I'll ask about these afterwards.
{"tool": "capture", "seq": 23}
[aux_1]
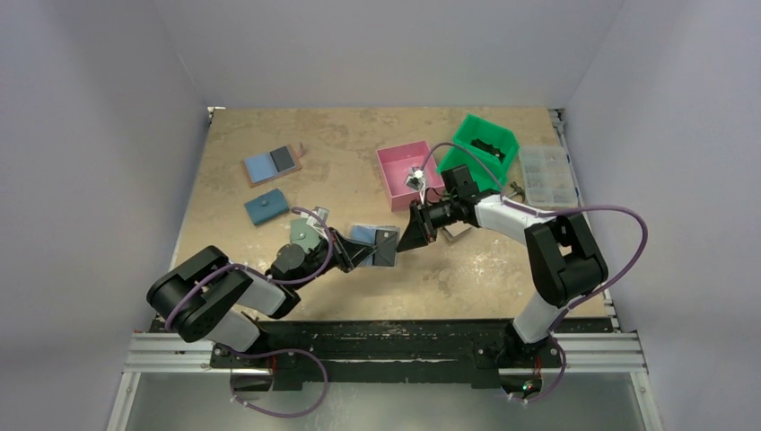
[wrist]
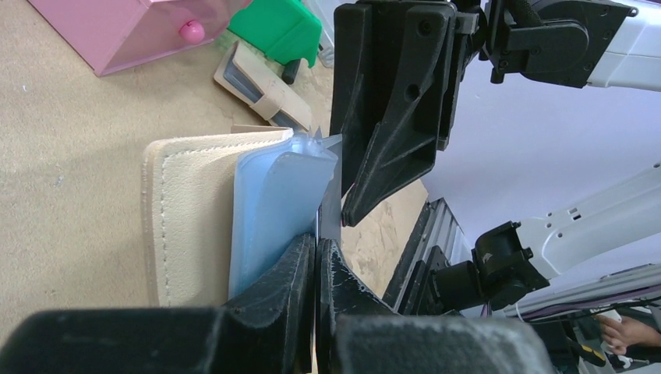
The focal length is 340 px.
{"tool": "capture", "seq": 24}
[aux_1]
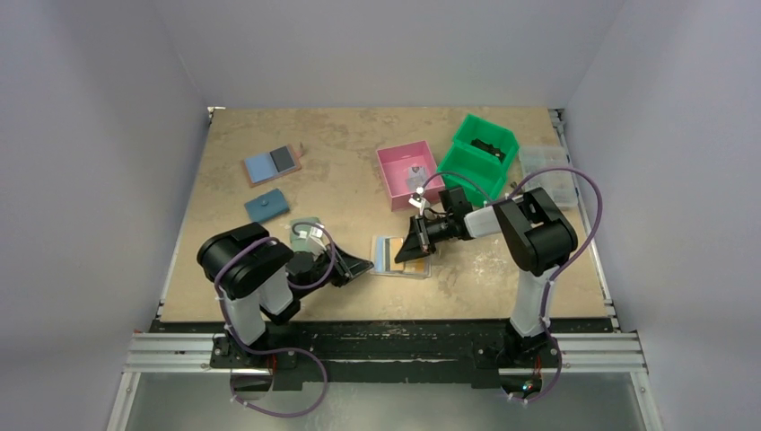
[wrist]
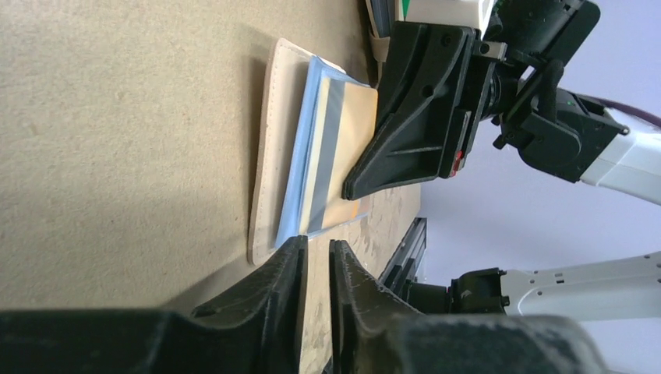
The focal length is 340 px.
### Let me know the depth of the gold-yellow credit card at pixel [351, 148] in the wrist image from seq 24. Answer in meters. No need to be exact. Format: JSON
{"estimate_m": 0.20}

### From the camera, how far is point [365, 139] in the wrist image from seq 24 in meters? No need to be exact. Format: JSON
{"estimate_m": 0.21}

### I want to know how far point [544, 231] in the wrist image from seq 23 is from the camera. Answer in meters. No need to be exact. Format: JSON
{"estimate_m": 0.40}

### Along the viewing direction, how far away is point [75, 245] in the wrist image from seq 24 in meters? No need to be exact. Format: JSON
{"estimate_m": 0.09}

